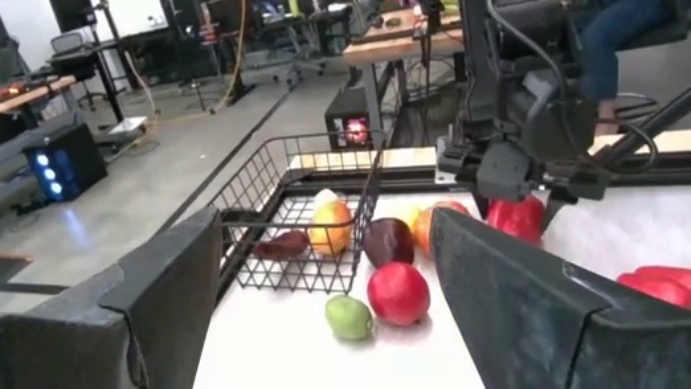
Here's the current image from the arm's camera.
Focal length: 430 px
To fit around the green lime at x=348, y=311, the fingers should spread 5 cm.
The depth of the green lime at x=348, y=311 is 47 cm.
